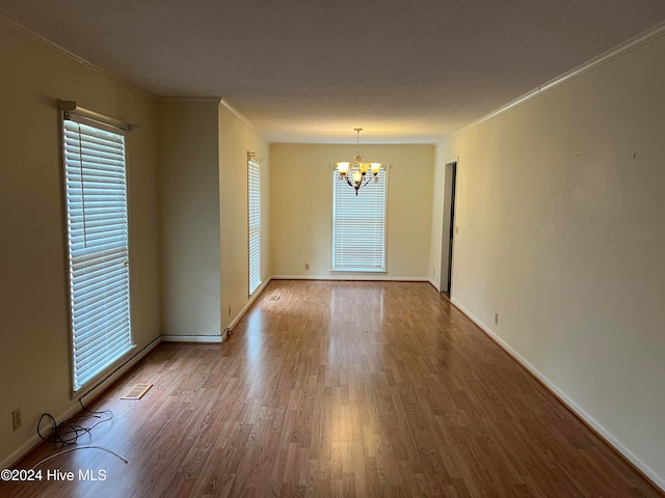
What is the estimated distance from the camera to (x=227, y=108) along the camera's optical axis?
15.0ft

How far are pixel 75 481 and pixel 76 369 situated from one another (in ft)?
2.89

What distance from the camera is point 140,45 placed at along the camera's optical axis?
8.89 ft

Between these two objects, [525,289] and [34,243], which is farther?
[525,289]

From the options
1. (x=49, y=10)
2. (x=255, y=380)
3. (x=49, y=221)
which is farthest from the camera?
(x=255, y=380)

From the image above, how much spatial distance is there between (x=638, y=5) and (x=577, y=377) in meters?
2.35

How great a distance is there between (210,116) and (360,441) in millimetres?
3245

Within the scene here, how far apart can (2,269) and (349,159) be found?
6240 mm

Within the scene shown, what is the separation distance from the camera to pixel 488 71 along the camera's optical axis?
10.4 ft

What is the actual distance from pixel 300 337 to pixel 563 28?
144 inches

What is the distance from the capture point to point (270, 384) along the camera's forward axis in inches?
143

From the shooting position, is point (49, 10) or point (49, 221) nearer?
point (49, 10)

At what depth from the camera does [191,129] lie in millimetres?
4324

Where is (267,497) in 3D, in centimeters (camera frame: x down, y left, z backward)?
(128, 33, -226)

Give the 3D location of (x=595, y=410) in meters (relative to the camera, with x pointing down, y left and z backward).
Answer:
(1.07, -1.75, -2.92)

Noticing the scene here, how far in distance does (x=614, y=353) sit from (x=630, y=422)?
15.8 inches

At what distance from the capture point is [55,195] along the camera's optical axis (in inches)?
108

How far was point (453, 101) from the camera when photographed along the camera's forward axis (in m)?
4.20

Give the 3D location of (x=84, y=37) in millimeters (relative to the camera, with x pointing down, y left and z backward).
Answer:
(-1252, 1467, -2598)

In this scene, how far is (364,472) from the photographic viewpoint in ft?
8.13

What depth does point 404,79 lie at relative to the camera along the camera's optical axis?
3.39 metres

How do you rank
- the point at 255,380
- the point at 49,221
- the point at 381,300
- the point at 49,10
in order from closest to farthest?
the point at 49,10, the point at 49,221, the point at 255,380, the point at 381,300
